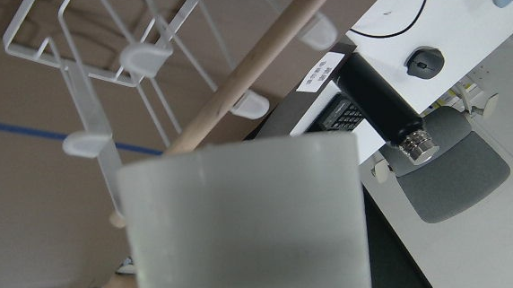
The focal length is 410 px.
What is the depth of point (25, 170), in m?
0.47
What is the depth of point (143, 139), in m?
0.52
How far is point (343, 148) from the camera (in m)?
0.11
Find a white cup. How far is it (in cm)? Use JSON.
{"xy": [247, 231], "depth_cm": 9.5}
